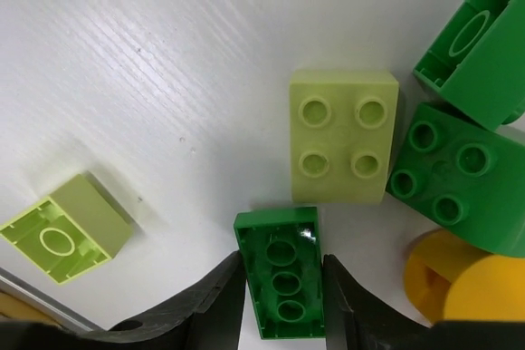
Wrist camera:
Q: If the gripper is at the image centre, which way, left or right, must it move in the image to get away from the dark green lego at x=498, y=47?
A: Left.
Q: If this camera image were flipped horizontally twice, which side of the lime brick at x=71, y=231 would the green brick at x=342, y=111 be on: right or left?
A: Right.
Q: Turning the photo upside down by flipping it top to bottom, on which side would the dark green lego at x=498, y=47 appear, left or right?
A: Right.
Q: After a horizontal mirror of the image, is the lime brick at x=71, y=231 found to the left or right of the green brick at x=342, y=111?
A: Right.
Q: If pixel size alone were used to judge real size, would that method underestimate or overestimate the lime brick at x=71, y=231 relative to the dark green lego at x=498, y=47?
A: Underestimate.
